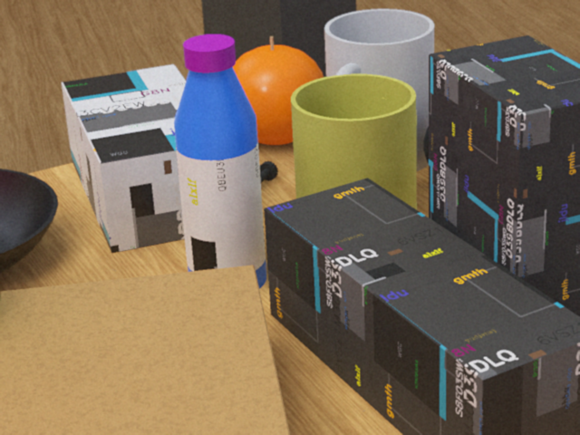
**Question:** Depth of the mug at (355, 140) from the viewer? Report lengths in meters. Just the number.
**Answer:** 0.819

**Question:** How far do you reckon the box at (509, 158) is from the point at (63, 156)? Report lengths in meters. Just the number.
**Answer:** 2.268

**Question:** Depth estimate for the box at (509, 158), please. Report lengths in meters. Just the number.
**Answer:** 0.665

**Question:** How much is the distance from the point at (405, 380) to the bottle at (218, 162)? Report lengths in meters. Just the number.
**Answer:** 0.189

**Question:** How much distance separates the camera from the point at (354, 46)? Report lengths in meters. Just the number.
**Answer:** 0.921

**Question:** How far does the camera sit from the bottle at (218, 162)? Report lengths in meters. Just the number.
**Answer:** 0.774

